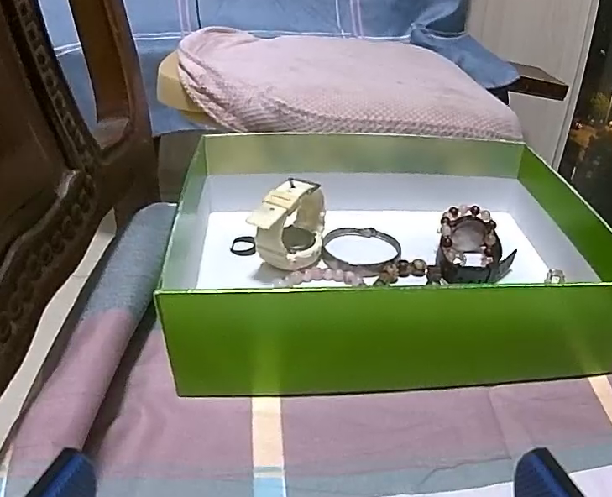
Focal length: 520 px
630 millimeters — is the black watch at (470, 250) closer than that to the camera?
Yep
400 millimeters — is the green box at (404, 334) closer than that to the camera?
Yep
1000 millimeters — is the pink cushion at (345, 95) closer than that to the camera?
Yep
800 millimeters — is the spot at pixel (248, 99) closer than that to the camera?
Yep
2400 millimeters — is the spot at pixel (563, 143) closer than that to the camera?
Yep
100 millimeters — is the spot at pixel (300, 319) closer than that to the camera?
Nope
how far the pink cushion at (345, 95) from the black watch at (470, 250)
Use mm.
198 millimeters
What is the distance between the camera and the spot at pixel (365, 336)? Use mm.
249 millimeters
